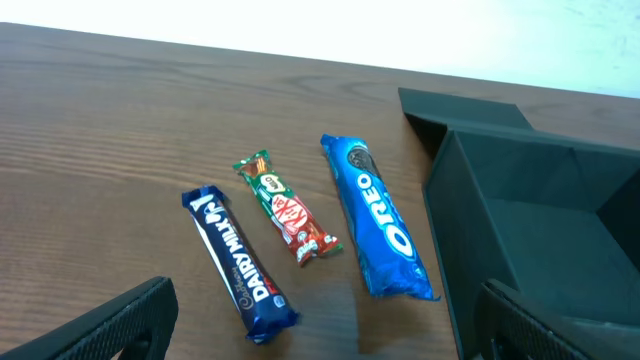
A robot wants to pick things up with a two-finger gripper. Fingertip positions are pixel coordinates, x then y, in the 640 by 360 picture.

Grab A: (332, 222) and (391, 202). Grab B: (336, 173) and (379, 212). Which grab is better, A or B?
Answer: A

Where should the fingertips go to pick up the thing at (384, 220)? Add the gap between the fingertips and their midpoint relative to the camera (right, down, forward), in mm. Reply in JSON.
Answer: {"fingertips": [[321, 210], [408, 218]], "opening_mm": 83, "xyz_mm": [40, 32, 302]}

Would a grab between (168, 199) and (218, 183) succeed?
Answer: No

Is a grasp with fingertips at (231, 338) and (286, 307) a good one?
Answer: No

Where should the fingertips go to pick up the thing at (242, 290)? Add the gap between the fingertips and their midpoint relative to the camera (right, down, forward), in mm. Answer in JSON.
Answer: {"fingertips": [[201, 272], [257, 247]], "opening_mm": 47, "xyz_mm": [-72, 62, 256]}

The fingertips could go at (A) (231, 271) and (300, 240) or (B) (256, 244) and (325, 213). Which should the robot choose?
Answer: B

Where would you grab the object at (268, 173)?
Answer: [[246, 218], [305, 195]]

